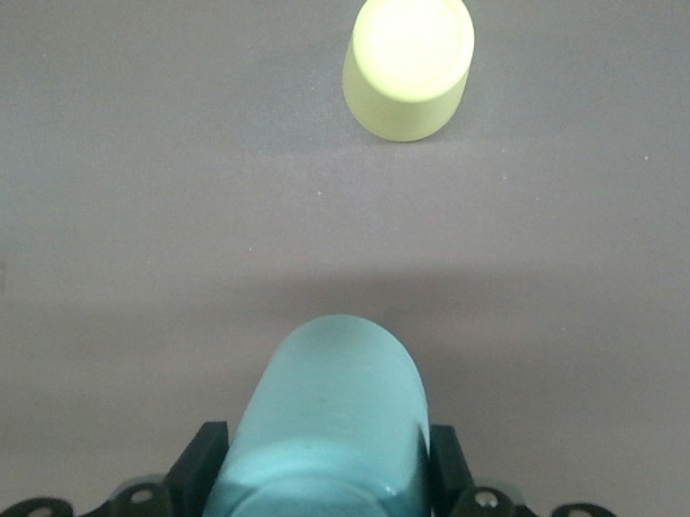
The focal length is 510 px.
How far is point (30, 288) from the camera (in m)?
0.338
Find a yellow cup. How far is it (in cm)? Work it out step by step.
Pixel: (410, 55)
Edges: (350, 42), (466, 75)
Size in the image = sqrt((466 - 350)^2 + (75 - 42)^2) = 121 px
True size ≈ 5.7 cm
Distance from the camera = focal length * true size / size in the image = 510 * 5.7 / 121 = 24.0 cm
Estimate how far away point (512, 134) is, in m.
0.314
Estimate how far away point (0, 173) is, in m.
0.328
